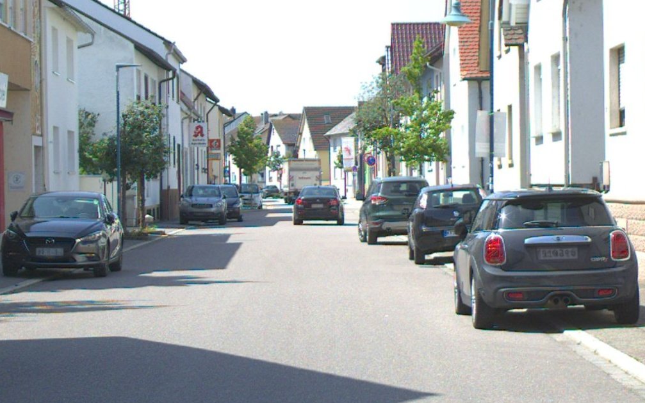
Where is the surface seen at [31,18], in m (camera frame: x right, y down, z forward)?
(-7.14, -4.45, 53.71)

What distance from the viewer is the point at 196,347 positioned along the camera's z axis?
1981 cm

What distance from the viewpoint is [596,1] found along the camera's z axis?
39.5 metres

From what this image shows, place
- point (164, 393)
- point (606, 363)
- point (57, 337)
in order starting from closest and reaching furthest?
point (164, 393)
point (606, 363)
point (57, 337)

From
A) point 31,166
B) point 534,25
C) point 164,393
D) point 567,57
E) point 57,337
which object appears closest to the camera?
point 164,393

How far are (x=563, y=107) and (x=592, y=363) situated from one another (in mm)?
25621

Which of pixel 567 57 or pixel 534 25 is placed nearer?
pixel 567 57

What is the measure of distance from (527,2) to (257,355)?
96.7ft

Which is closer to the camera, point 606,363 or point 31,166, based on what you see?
point 606,363

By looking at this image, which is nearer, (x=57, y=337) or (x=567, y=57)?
(x=57, y=337)

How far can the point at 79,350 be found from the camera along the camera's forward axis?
790 inches

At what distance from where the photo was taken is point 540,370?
17971mm

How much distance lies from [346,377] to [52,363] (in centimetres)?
287

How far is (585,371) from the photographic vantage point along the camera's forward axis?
18.0 meters

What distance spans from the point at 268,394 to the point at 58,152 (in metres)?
44.4

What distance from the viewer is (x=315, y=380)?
16.9 m

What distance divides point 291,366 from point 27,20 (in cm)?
3529

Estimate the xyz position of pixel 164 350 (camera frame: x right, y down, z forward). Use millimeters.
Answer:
(-1416, 1333, 19676)

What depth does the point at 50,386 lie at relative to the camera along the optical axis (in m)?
16.6

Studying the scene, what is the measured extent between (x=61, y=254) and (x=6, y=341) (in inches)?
620

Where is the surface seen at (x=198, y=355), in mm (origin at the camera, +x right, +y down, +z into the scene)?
(-1073, 1333, 19027)

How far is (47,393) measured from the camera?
15900 mm

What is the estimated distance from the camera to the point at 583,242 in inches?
878
